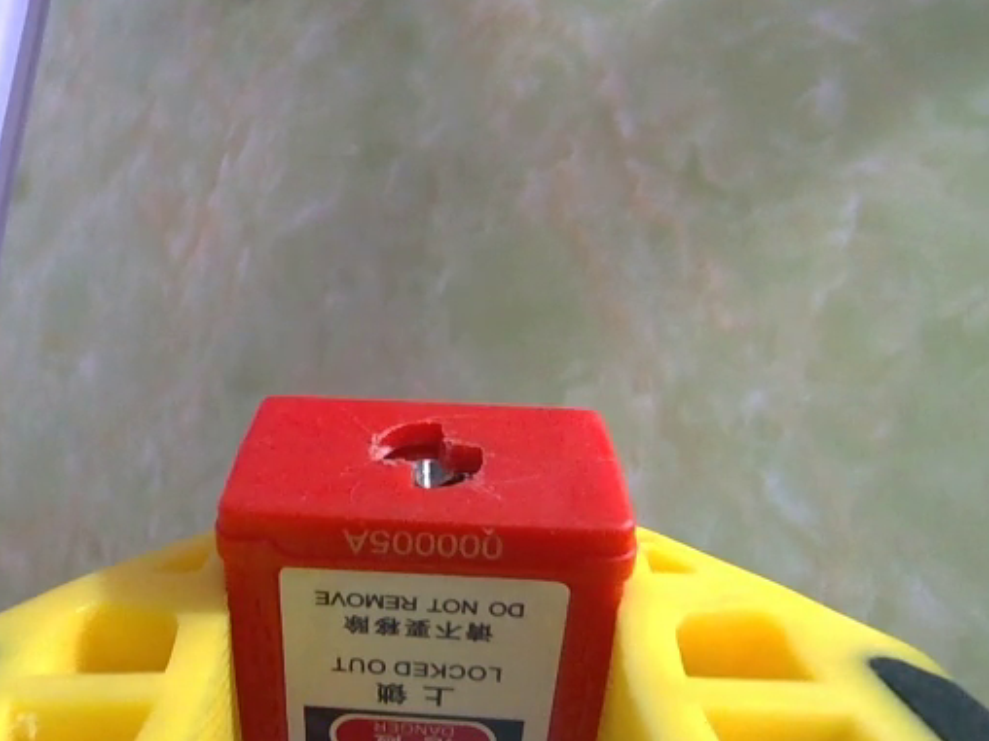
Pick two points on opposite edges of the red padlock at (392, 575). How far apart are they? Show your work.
Physical size ≈ 3.7 cm
Edge pixels: (226, 575), (627, 575)
Size in the image = 627 - 226 = 401 px
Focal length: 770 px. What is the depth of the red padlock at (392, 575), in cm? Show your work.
Depth = focal length × physical size / size in the image = 770 × 3.7 / 401 = 7.1 cm
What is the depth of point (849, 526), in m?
0.26
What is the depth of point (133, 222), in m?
0.49
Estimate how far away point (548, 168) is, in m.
0.35
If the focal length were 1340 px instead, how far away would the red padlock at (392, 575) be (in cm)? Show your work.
Depth = focal length × physical size / size in the image = 1340 × 3.7 / 401 = 12.4 cm
